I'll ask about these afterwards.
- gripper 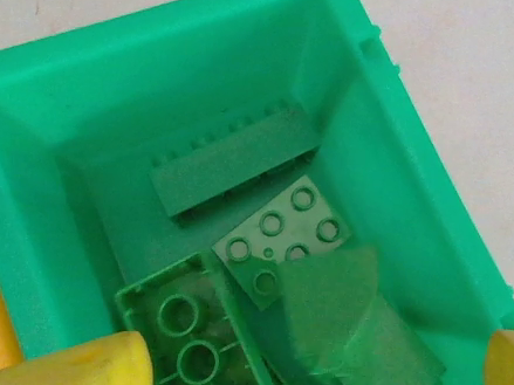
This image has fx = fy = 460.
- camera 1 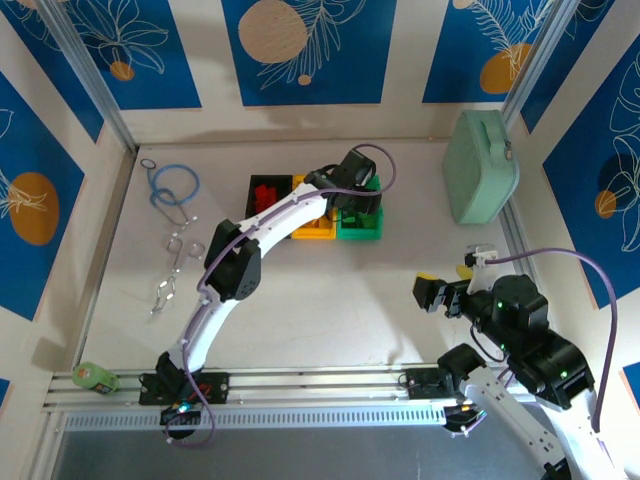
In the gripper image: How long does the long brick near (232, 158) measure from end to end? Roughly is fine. Estimated 62 millimetres.
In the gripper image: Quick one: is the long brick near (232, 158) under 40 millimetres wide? yep
